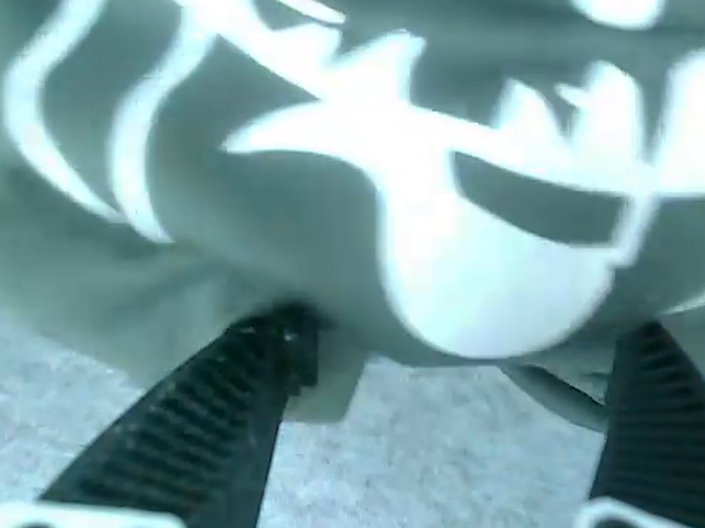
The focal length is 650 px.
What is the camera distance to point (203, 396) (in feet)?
0.335

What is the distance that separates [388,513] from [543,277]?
0.135 m

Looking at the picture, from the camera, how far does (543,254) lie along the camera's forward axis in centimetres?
13.5

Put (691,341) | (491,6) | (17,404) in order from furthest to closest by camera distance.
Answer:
1. (17,404)
2. (691,341)
3. (491,6)

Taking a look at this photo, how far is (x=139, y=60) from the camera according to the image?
13.3 centimetres

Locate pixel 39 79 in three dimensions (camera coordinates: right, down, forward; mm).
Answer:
(-67, -39, 137)

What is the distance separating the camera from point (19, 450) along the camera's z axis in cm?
22.8

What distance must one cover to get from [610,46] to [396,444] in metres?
0.142

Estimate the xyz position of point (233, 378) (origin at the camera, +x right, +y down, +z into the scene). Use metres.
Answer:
(-0.020, 0.019, 0.108)

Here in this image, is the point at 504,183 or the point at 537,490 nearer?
the point at 504,183

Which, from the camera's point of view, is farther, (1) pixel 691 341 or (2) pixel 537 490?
(2) pixel 537 490

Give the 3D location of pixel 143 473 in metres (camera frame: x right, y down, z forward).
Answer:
(-0.027, 0.027, 0.087)

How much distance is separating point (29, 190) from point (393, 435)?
0.131 m

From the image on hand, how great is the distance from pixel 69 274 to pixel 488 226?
10.1 centimetres

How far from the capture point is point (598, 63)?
0.123 m

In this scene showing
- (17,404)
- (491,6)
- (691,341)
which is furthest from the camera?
(17,404)

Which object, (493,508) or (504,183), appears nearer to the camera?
(504,183)

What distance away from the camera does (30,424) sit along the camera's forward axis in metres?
0.221

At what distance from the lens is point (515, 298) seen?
0.139 meters

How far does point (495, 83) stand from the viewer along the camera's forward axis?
0.126 meters

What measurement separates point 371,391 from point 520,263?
0.084 meters

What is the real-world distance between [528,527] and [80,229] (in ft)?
0.601

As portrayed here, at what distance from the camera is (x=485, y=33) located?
12.3 cm
